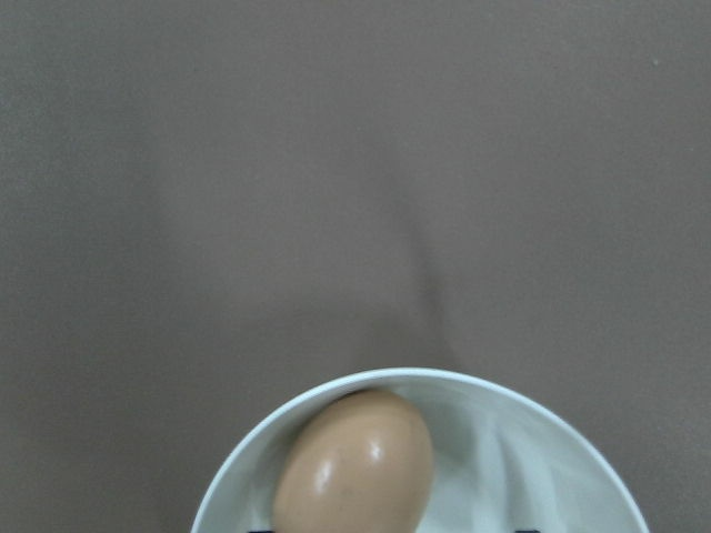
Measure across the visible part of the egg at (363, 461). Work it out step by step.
Physical size ≈ 4.2 cm
Endpoints: (286, 461), (432, 461)
Size in pixels = 432 - 286 = 146 px
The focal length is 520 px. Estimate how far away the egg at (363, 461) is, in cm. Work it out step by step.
Distance from the camera = focal length × physical size / size in pixels = 520 × 4.2 / 146 = 15.0 cm
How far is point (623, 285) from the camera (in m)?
0.174
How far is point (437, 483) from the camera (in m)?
0.171
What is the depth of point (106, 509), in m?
0.186
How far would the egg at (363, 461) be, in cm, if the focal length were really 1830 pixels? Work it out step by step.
Distance from the camera = focal length × physical size / size in pixels = 1830 × 4.2 / 146 = 52.6 cm
